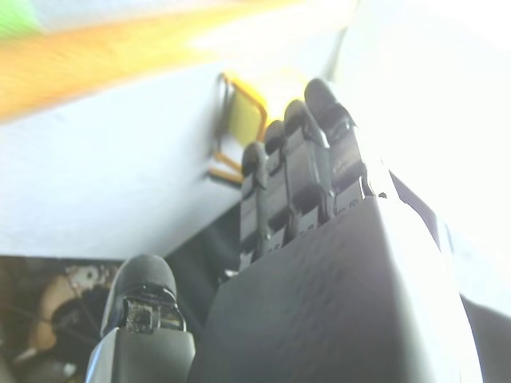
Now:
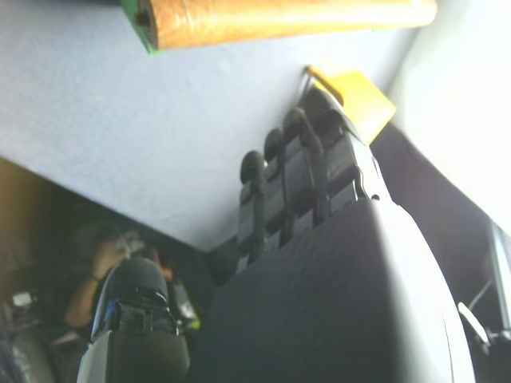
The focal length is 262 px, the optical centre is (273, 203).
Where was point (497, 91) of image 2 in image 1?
[432, 83]
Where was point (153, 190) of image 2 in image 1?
[64, 227]
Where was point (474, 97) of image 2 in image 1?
[411, 89]
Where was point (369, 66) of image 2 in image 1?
[300, 59]
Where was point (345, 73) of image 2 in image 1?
[273, 71]
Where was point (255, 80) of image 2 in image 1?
[156, 98]
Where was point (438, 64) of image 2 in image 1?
[374, 52]
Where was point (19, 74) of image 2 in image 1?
out of view
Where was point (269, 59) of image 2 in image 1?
[168, 74]
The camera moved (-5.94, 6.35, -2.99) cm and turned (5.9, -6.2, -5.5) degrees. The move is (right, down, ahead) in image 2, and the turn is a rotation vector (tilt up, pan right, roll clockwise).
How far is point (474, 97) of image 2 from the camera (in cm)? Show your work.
In image 1: (411, 89)
Lens distortion: small
Without the rotation = (411, 89) rotated by (-5.9, 6.2, 5.5) degrees = (453, 129)
Shift in y = 129 - 97 = 32 px
Pixels from centre = 129 - 203 = -74 px
Depth = (focal length × move down - pixels from centre × move ahead) / shift = (262 × 6.35 - (-74) × (-2.99)) / 32 = (1663.7 - 221.26) / 32 = 1442.44 / 32 = 45.1 cm
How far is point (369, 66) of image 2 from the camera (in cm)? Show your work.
In image 1: (300, 59)
Lens distortion: small
Without the rotation = (300, 59) rotated by (-5.9, 6.2, 5.5) degrees = (339, 94)
Shift in x = 339 - 369 = -30 px
Pixels from centre = 339 - 273 = 66 px
Depth = (focal length × move right - pixels from centre × move ahead) / shift = (262 × (-5.94) - 66 × (-2.99)) / (-30) = (-1556.28 - (-197.34)) / (-30) = -1358.94 / (-30) = 45.3 cm
